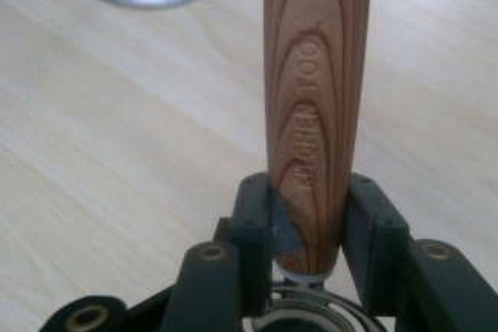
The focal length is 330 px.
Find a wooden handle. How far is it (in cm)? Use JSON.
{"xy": [314, 22], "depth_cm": 7.2}
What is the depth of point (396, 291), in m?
0.077
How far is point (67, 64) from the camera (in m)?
0.230
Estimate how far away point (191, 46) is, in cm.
23.0
